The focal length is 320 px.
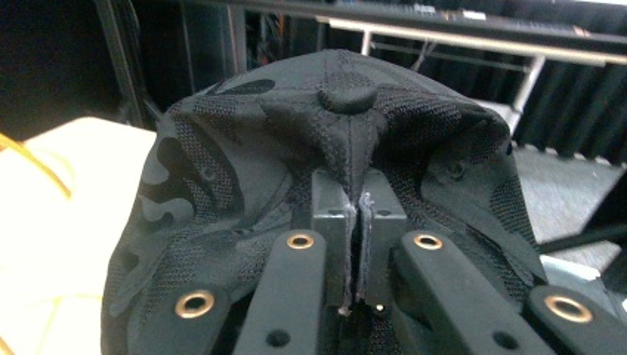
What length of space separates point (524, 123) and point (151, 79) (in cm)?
208.7

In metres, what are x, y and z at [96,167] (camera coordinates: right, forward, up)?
(-0.369, 0.545, 0.016)

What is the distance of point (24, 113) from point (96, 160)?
1.089m

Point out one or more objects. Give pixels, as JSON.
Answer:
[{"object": "cap", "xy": [345, 139]}]

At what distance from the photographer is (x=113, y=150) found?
23.51 inches

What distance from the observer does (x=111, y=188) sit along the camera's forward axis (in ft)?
1.641

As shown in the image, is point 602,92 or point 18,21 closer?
point 18,21

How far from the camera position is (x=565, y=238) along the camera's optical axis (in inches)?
44.48

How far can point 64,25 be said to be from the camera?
1328mm

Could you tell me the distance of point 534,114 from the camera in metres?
1.859

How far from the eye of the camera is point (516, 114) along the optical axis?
57.95 inches

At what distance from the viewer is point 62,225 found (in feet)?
1.402

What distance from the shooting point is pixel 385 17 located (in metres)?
1.104

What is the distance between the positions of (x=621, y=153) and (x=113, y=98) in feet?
9.320

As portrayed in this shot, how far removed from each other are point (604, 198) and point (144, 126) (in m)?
1.904

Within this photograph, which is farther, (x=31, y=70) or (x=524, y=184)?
(x=524, y=184)

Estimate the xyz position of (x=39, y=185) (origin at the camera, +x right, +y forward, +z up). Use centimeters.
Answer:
(-42.5, 49.5, -1.3)

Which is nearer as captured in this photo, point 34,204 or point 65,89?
point 34,204
